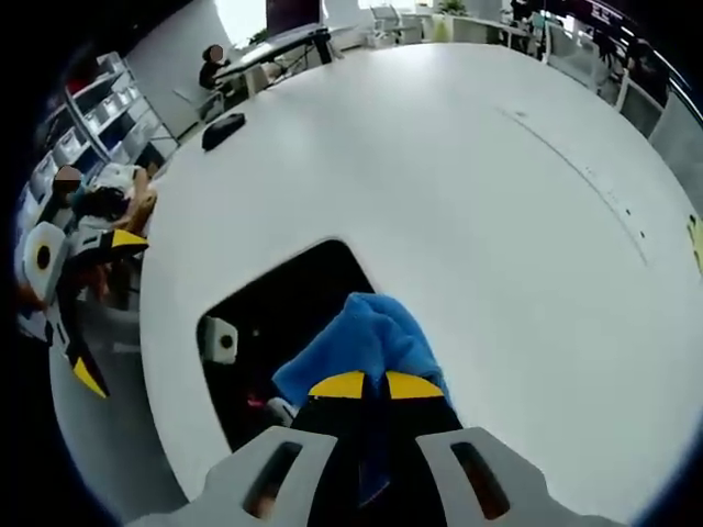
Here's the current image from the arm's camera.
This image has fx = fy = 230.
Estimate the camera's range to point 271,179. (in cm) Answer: 23.1 cm
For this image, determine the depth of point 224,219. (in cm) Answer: 22.1 cm
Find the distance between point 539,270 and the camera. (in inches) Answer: 5.5 in
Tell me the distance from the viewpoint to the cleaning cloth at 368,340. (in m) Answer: 0.117 m
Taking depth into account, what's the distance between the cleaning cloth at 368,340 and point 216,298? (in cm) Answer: 15.3 cm
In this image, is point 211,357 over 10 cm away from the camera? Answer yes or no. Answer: Yes
